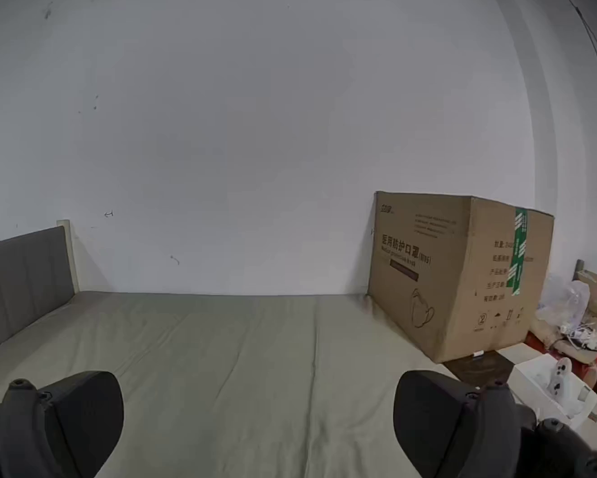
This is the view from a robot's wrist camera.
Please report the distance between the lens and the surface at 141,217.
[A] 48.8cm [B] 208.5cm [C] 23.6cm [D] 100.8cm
D
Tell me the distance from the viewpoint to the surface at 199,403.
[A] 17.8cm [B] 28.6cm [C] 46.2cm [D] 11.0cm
C
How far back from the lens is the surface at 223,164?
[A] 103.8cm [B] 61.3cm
A
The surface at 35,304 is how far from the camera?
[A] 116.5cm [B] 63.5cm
B
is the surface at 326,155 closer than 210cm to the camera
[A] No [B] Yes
B
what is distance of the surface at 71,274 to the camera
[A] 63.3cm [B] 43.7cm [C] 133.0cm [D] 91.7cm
D
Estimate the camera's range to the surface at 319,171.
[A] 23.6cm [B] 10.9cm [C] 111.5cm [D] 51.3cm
C
